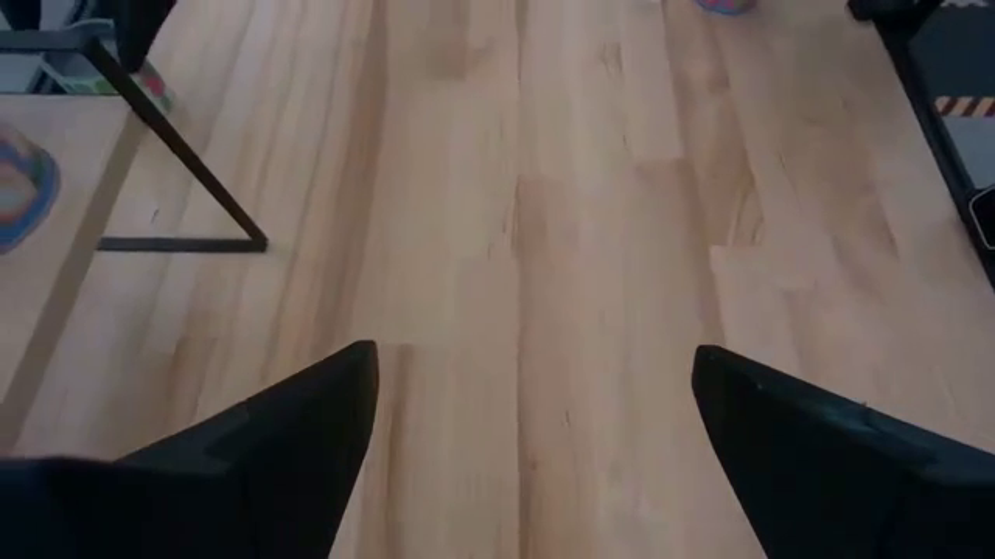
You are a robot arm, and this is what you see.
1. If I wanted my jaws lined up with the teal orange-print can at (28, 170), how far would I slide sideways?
Left by 0.198m.
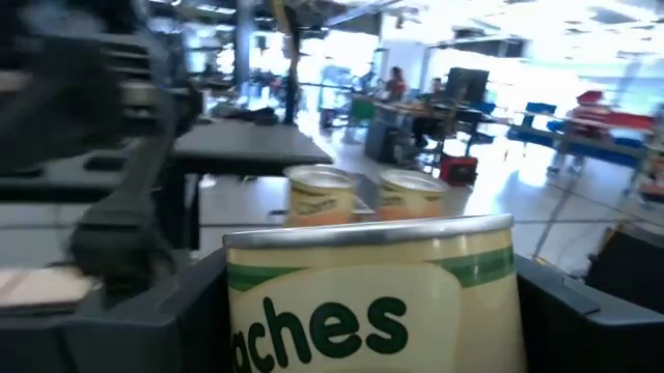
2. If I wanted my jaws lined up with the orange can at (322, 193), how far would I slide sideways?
Left by 0.018m.
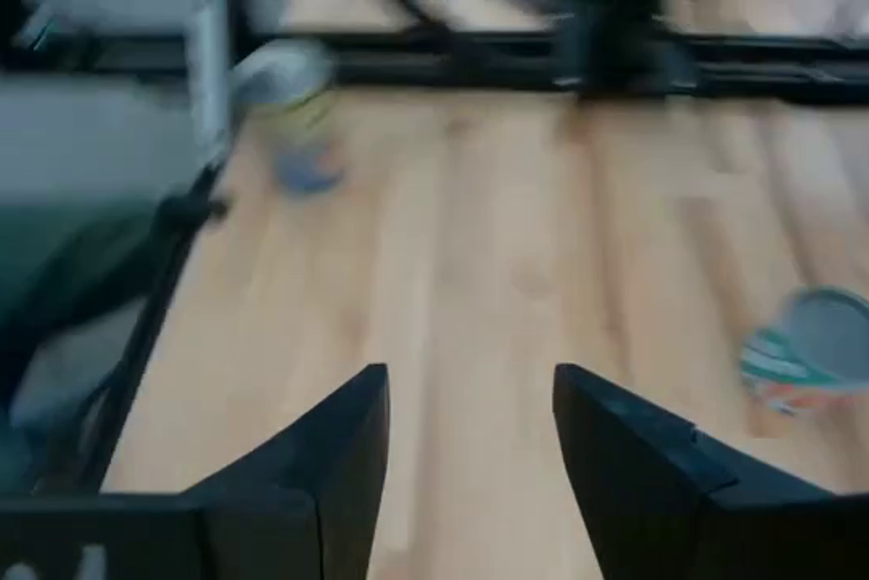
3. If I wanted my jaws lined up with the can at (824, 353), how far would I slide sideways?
Right by 0.216m.
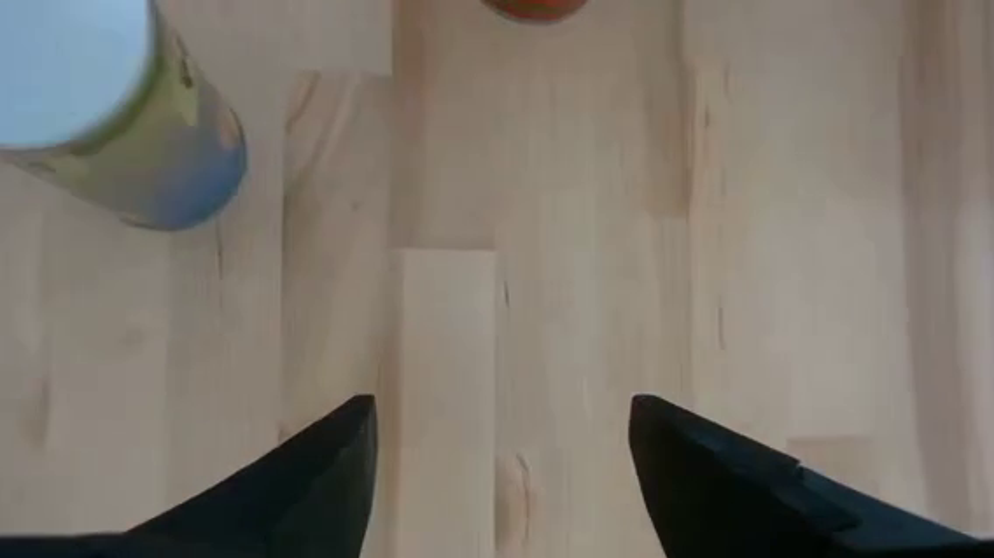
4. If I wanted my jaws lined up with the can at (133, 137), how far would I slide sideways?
Left by 0.105m.
